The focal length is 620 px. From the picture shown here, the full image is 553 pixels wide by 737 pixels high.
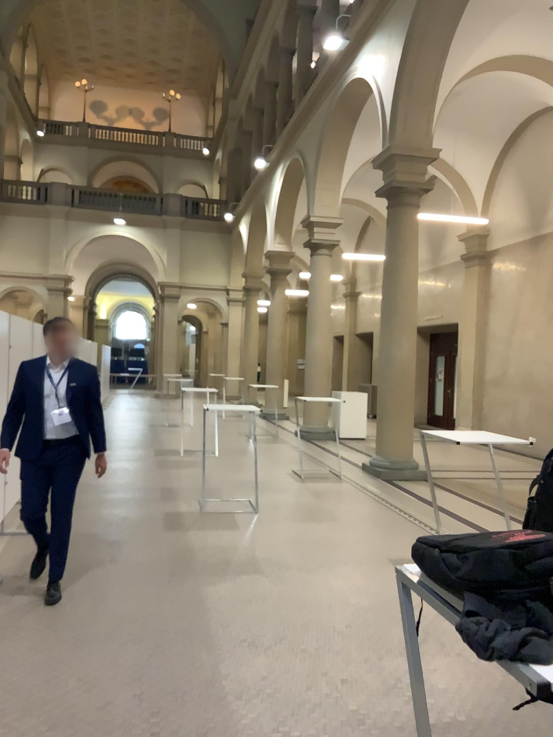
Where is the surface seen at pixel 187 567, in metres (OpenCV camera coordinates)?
(-0.66, 1.54, 4.61)

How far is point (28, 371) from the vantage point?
4.10 m

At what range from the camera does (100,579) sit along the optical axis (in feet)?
14.2

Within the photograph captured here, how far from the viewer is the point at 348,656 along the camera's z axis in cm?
333

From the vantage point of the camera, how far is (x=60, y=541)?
4.07m

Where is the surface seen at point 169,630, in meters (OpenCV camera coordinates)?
(-0.61, 1.56, 3.57)

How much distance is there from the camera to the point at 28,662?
3178 mm

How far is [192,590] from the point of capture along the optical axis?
4.19 metres

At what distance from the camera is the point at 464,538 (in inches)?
53.0

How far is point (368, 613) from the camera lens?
3896mm

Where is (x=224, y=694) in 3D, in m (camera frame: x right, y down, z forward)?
(-0.24, 1.58, 2.94)

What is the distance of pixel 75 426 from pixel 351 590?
218cm

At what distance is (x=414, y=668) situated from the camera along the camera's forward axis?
6.83 ft

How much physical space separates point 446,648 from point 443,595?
262 centimetres
